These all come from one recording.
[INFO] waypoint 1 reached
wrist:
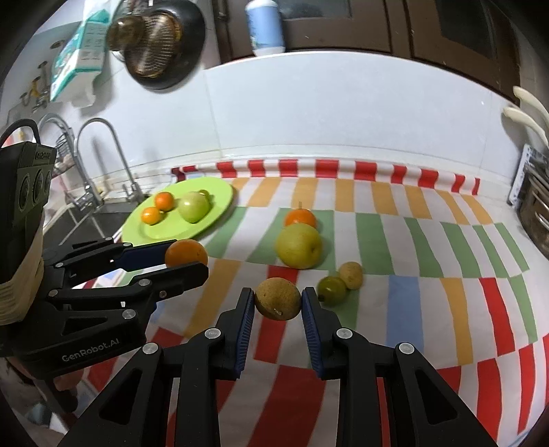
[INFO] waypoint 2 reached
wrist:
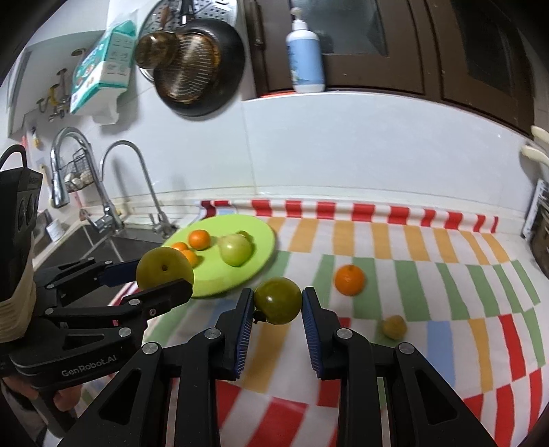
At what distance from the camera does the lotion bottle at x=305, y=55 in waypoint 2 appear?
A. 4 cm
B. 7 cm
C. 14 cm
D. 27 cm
D
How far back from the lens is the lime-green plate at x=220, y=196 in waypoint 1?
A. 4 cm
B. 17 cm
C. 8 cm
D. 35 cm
D
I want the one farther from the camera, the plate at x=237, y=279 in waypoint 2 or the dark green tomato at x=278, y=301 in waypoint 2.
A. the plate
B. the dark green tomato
A
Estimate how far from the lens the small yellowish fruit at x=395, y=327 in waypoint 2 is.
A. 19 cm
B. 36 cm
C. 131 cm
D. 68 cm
A
